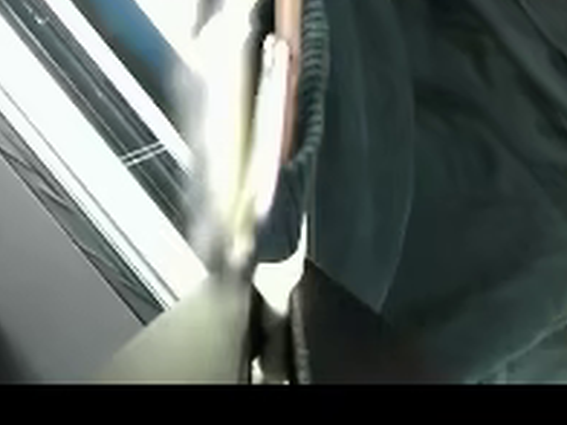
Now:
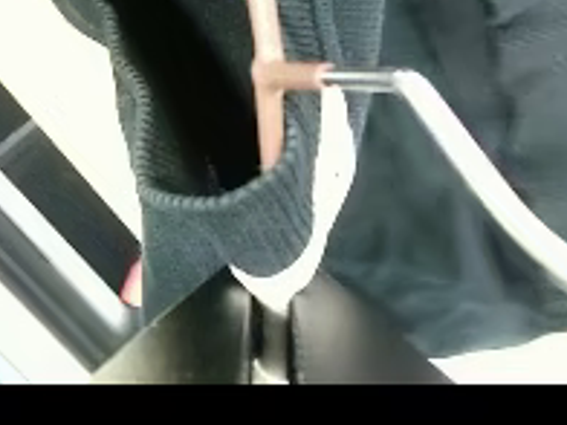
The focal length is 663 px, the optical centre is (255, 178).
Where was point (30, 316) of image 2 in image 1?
[148, 204]
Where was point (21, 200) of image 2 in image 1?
[145, 97]
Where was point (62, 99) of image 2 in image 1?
[180, 6]
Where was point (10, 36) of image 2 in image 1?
out of view
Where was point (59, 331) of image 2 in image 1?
[172, 219]
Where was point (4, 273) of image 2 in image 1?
[129, 163]
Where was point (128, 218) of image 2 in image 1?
[232, 111]
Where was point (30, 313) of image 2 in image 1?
[148, 201]
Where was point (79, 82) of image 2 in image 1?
out of view
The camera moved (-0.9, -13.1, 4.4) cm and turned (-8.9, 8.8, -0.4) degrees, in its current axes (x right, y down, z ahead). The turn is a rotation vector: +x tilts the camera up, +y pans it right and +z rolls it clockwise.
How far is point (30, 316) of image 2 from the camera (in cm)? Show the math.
Match in image 1: (148, 204)
Lens distortion: small
With the camera's turn undone = (148, 204) rotated by (8.9, -8.8, 0.4) degrees = (39, 98)
Disparity in y = 98 - 316 = -218 px
Pixels from centre = 98 - 178 = -80 px
Depth = (focal length * move down - pixels from centre * move ahead) / disparity = (663 * (-13.1) - (-80) * 4.4) / (-218) = (-8685.3 - (-352)) / (-218) = -8333.3 / (-218) = 38.2 cm
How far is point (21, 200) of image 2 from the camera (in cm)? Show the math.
Match in image 1: (145, 97)
Lens distortion: small
With the camera's turn undone = (145, 97) rotated by (8.9, -8.8, 0.4) degrees = (32, -17)
Disparity in y = -17 - 200 = -217 px
Pixels from centre = -17 - 178 = -195 px
Depth = (focal length * move down - pixels from centre * move ahead) / disparity = (663 * (-13.1) - (-195) * 4.4) / (-217) = (-8685.3 - (-858)) / (-217) = -7827.3 / (-217) = 36.1 cm
